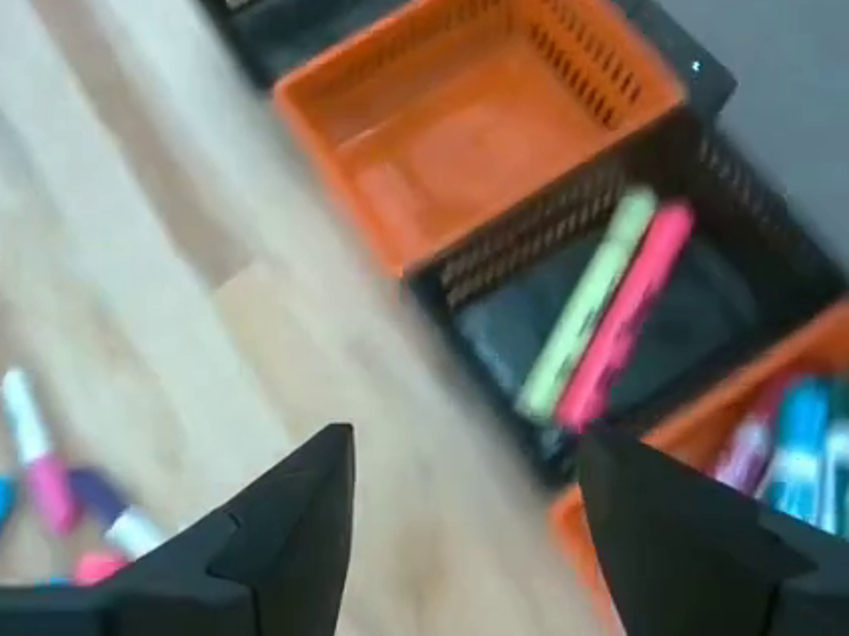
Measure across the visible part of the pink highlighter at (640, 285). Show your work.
True size ≈ 12.2 cm
Edges: (569, 429), (682, 203)
Size in the image = sqrt((682 - 569)^2 + (429 - 203)^2) = 253 px
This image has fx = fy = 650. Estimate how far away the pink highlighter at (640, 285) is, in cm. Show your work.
Depth = focal length * true size / size in the image = 650 * 12.2 / 253 = 31.3 cm
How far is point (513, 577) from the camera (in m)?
0.294
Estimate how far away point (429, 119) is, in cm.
35.0
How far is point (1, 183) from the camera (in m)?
0.369
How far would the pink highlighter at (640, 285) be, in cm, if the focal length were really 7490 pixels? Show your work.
Depth = focal length * true size / size in the image = 7490 * 12.2 / 253 = 361.2 cm
